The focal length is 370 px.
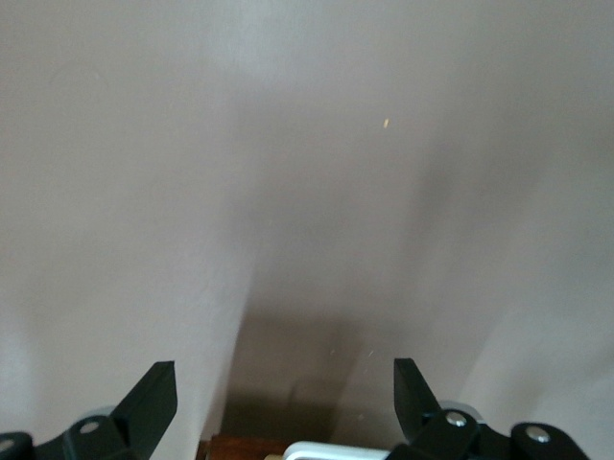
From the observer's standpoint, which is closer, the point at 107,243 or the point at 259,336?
the point at 107,243

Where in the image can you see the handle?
[336, 450]

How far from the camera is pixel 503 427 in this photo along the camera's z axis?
600 millimetres

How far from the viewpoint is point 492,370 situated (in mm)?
552

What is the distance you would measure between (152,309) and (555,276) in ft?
1.748

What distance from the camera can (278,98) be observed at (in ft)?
1.262

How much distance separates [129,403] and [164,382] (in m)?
0.023

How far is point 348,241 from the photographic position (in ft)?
1.487

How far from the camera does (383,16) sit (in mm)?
363

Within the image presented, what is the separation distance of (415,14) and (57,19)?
342 millimetres

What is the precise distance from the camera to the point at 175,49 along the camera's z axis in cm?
36.0

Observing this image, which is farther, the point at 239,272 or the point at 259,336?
the point at 259,336

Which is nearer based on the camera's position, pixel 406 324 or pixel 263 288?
pixel 263 288

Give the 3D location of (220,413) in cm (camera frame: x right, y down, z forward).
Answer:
(-13.0, 26.6, 53.9)

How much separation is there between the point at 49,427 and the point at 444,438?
632mm

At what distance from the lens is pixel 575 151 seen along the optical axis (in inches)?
16.95

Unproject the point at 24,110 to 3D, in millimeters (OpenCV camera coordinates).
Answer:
(-287, -122, 371)

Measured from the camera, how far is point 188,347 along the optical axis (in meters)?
0.493
